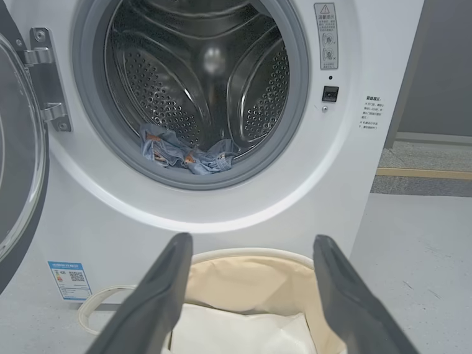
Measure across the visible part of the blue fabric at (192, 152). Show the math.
Real span ≈ 16.5 cm
Opposite edges: (142, 142), (232, 160)
Span in the image = √((232 - 142)² + (160 - 142)²) = 92 px
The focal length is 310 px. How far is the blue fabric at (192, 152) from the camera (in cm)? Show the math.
Depth = focal length · real span / span in the image = 310 · 16.5 / 92 = 55.6 cm
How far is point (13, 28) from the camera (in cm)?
35.3
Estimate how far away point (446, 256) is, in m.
0.96
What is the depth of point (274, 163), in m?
0.53
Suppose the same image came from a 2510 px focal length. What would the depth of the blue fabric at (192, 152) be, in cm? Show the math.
Depth = focal length · real span / span in the image = 2510 · 16.5 / 92 = 450.2 cm
